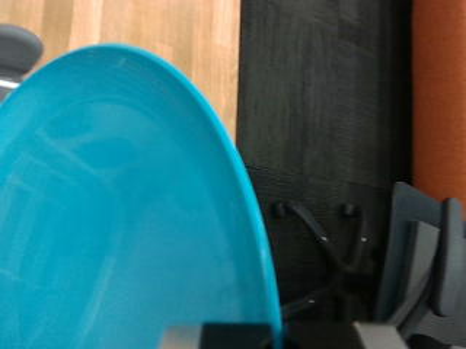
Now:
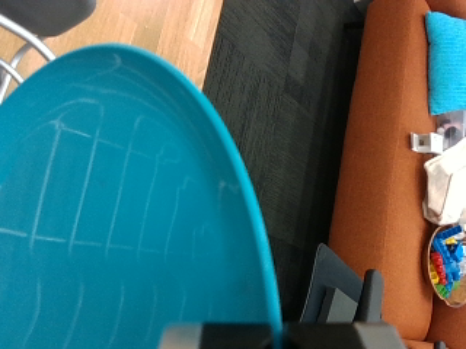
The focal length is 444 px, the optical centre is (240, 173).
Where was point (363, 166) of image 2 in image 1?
[436, 94]
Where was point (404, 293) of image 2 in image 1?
out of view
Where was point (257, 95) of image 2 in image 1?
[311, 49]
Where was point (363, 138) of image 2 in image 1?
[431, 65]
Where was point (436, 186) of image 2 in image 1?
out of view
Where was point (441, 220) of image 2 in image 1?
out of view
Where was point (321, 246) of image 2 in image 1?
[397, 185]
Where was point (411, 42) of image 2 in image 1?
out of view
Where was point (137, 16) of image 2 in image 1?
[171, 40]
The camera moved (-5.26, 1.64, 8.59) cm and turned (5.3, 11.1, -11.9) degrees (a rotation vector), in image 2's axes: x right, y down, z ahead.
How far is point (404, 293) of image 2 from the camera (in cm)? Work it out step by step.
Match in image 1: out of view, so can't triangulate
Depth by eye: about 168.8 cm
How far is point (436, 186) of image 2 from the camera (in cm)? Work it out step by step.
Match in image 1: out of view, so can't triangulate
Depth by eye: about 176.0 cm
